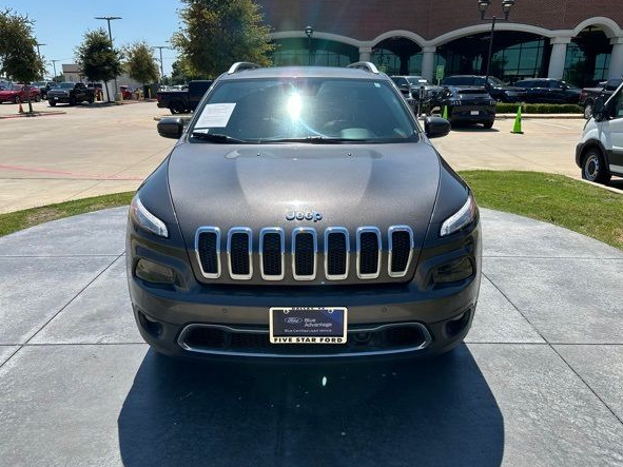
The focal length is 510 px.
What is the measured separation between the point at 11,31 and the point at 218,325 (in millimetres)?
34899

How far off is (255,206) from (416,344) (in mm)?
1028

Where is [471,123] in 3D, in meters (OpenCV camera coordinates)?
(6.06, -4.15, 19.31)

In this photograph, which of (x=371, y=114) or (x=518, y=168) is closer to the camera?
(x=371, y=114)

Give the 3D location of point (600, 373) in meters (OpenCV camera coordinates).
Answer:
(1.76, 0.85, 3.09)

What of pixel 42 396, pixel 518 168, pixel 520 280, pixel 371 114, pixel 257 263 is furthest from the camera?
pixel 518 168

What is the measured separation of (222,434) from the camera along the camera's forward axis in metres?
2.55

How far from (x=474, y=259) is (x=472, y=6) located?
44546 mm

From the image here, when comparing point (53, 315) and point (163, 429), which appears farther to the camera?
point (53, 315)

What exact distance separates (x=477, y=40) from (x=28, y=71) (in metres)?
38.7

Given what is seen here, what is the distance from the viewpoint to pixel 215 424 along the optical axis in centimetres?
263

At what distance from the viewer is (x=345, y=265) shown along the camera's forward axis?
2338 mm

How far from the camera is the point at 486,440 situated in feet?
8.32

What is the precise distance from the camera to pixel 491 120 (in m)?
18.6

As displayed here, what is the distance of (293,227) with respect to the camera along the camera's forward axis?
2.34 meters

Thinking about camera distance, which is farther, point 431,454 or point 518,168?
point 518,168

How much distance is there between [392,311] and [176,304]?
1006 mm

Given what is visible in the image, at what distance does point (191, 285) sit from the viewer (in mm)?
2372

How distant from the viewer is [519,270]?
187 inches

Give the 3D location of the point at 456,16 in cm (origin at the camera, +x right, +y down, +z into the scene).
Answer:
(1206, -1800, 4239)

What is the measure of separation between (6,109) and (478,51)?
43295mm

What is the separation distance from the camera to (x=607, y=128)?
8.26m

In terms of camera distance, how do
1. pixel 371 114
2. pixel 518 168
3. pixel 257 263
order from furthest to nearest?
1. pixel 518 168
2. pixel 371 114
3. pixel 257 263
